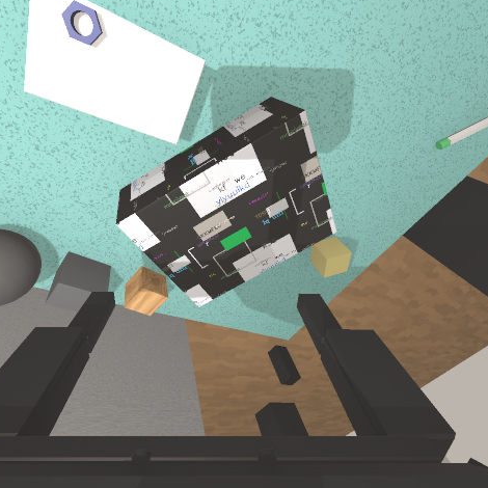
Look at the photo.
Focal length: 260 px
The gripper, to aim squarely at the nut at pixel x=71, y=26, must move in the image up.
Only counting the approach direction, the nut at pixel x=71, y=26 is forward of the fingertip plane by 0.036 m.
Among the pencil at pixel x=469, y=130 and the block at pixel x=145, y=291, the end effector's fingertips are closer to the block.
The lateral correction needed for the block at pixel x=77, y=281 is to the left.
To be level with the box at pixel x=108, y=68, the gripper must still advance 0.052 m.
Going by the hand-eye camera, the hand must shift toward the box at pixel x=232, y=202 up.
